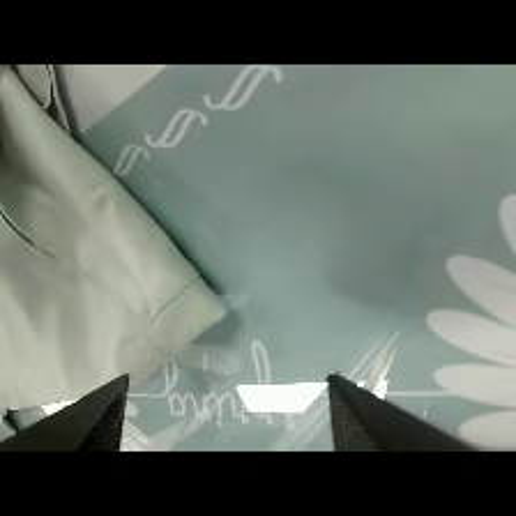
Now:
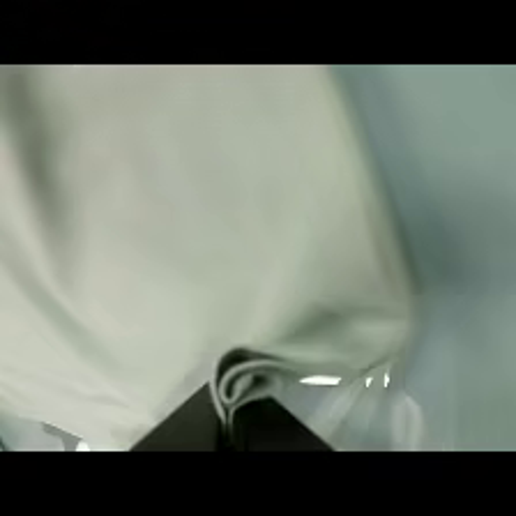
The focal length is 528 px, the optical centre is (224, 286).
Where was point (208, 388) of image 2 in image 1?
moved
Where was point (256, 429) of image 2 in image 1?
on the gripper
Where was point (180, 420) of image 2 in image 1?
on the gripper
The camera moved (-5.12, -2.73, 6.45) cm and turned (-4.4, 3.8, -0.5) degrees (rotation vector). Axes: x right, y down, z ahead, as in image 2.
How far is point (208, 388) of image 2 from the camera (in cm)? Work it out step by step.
In image 1: it moved, so can't triangulate
Estimated depth ≈ 18.0 cm
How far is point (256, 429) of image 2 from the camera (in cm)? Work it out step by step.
In image 1: it moves with the camera, so can't triangulate
Estimated depth ≈ 14.7 cm
